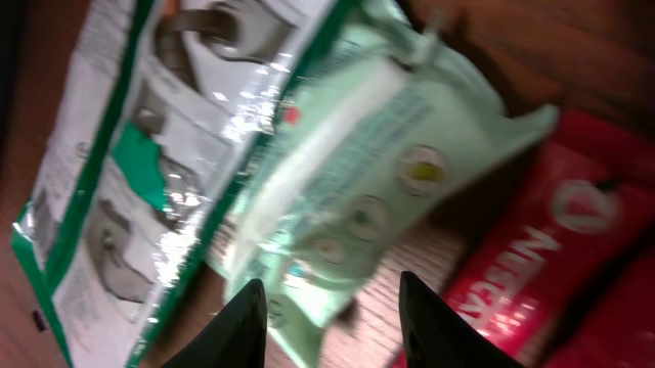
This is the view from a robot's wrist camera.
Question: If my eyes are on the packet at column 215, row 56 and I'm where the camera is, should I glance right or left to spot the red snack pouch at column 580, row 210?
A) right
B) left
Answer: A

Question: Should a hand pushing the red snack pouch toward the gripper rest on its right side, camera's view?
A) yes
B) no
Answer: A

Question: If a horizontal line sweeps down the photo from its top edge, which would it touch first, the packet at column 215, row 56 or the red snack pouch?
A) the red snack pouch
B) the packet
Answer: B

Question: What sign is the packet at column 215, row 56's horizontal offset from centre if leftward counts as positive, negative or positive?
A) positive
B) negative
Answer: A

